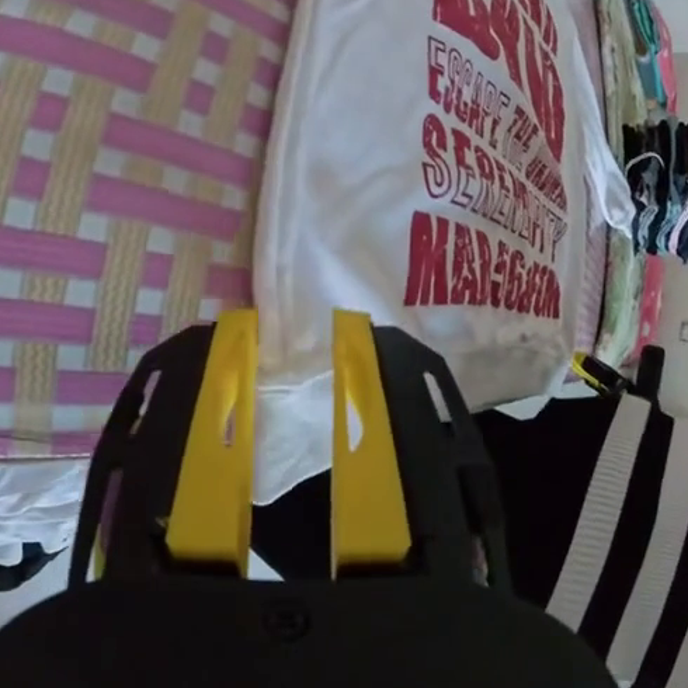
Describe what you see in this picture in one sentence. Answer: My black and yellow gripper is in front of a white garment with red lettering lying on a pink, tan and white woven-patterned surface, with a black and white striped item and more fabrics nearby.
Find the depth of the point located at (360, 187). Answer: around 18.5 centimeters
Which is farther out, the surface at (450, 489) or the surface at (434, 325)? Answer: the surface at (434, 325)
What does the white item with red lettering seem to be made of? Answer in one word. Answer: Fabric
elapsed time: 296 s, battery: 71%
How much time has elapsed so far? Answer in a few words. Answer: 296 seconds
